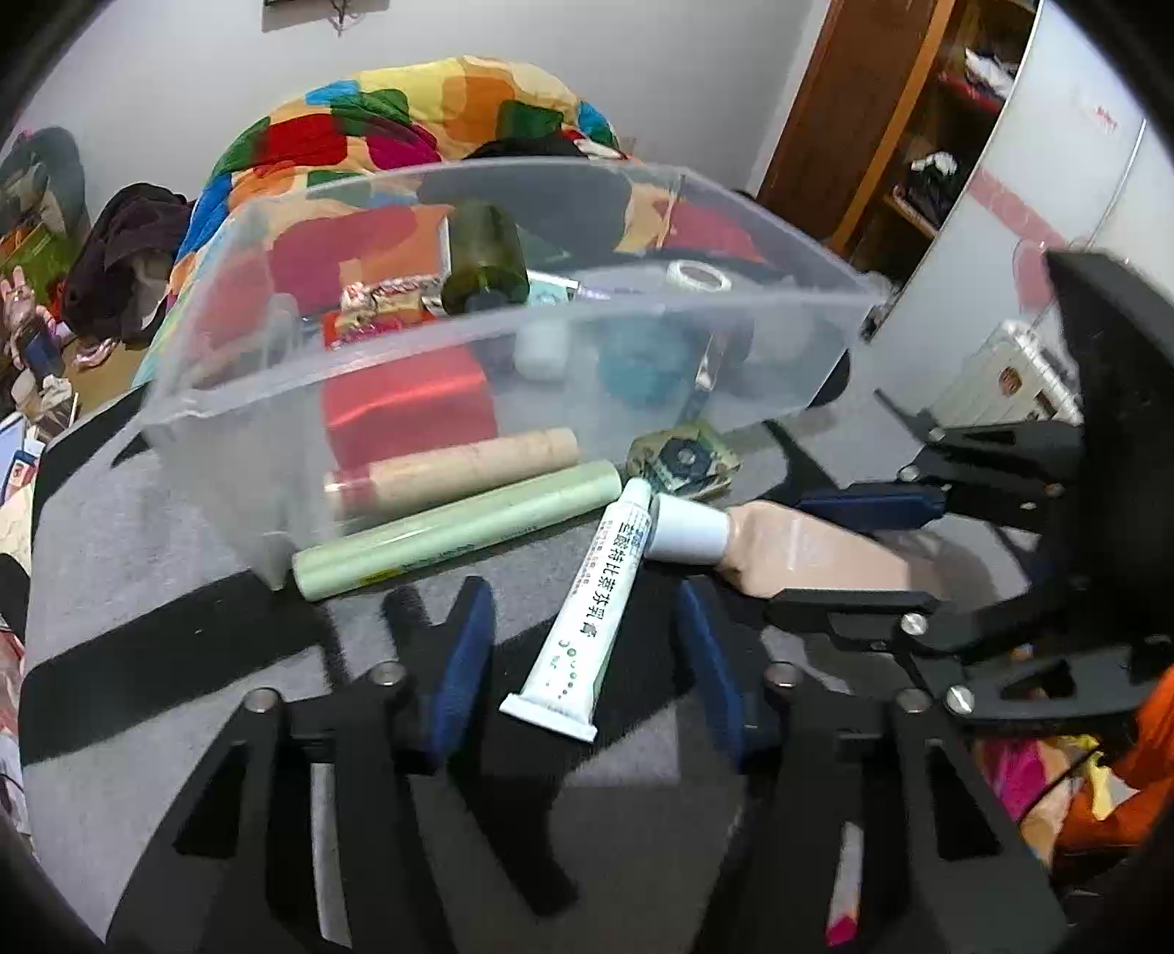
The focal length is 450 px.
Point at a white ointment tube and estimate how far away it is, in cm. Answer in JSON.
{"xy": [587, 609], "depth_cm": 11.8}
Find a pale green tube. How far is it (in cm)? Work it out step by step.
Location: (456, 531)
Edge pixels: (449, 504), (465, 555)
Size in pixels = sqrt((465 - 449)^2 + (555 - 504)^2) = 53 px
Actual size ≈ 1.6 cm
Depth = focal length * actual size / size in pixels = 450 * 1.6 / 53 = 13.6 cm
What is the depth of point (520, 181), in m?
0.200
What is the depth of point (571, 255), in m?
0.253
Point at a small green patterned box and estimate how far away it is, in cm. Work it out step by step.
Location: (682, 461)
Edge pixels: (640, 436), (732, 477)
Size in pixels = sqrt((732 - 640)^2 + (477 - 436)^2) = 101 px
Actual size ≈ 3.8 cm
Depth = focal length * actual size / size in pixels = 450 * 3.8 / 101 = 16.9 cm
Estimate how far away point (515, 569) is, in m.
0.135
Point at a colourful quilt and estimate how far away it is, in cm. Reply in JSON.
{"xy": [412, 110], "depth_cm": 54.1}
